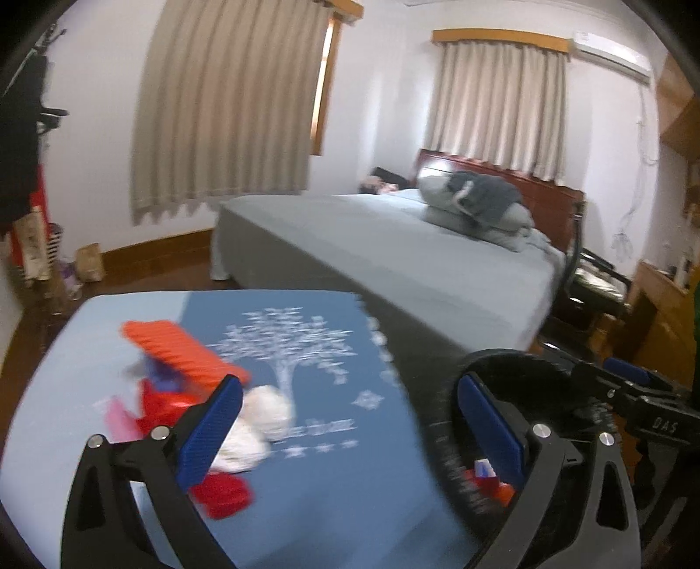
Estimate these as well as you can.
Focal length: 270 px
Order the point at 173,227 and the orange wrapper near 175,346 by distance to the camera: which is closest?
The orange wrapper near 175,346.

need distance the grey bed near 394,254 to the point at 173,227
69.8 inches.

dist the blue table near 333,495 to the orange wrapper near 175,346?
8.6 inches.

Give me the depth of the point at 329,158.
96.4 inches.

